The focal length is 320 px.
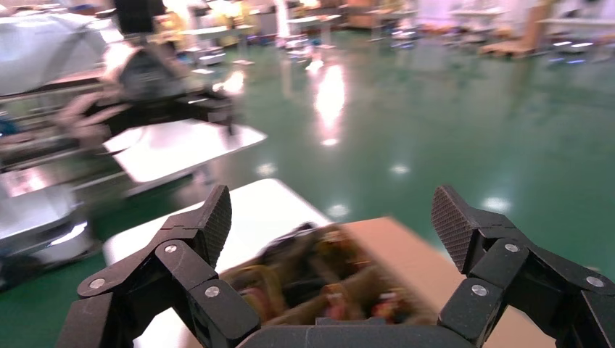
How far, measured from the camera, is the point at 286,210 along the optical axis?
3.297 feet

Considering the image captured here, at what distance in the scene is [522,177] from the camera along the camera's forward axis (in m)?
2.366

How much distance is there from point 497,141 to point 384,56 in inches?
151.56

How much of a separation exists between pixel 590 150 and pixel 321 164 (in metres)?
2.363

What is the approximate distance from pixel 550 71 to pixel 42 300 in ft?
21.854

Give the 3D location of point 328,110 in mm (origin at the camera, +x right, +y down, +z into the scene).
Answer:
(204, -759, 3606)

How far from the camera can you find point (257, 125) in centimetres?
327.7

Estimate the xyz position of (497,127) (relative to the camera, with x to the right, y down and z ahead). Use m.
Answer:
(1.885, -0.494, 3.156)

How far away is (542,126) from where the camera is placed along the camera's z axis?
316.7 centimetres

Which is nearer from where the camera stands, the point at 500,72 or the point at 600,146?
the point at 600,146

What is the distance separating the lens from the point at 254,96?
4.106 meters

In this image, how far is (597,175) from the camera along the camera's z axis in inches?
93.72

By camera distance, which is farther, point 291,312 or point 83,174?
point 83,174

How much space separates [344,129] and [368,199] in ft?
3.865

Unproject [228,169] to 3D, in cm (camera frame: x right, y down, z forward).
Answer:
(-64.9, -6.2, 252.1)

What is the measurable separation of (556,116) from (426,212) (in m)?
2.546

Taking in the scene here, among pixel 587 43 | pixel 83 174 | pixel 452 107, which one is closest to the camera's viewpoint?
pixel 83 174

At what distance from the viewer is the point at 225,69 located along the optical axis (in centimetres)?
543.8

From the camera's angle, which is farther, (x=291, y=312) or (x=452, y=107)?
(x=452, y=107)

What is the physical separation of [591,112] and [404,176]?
9.101 feet

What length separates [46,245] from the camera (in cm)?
151.7

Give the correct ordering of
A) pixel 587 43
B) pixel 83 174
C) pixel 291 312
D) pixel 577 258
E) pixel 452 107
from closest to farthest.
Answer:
1. pixel 291 312
2. pixel 577 258
3. pixel 83 174
4. pixel 452 107
5. pixel 587 43

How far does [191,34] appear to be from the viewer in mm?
4955
